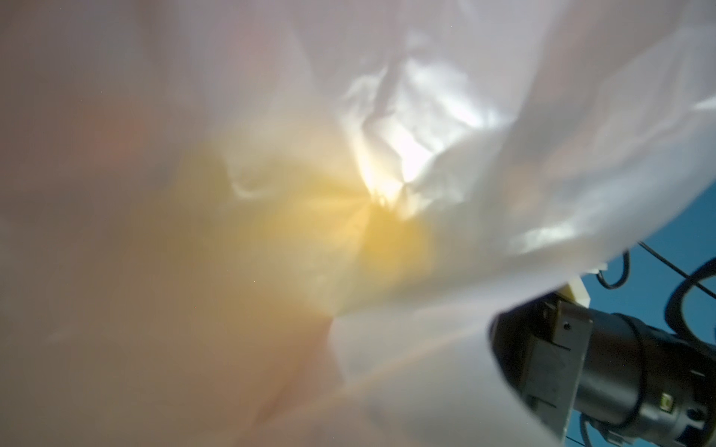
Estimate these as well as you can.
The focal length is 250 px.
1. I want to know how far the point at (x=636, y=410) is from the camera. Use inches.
I'd estimate 5.5in.
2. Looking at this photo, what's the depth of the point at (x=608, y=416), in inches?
The camera is 5.8in from the point at (x=608, y=416).
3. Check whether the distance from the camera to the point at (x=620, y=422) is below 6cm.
No.
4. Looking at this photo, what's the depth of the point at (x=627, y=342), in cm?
I'd say 14.6cm.
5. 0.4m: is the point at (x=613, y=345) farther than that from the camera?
No.
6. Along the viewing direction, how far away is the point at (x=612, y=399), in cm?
Estimated at 14.2cm.
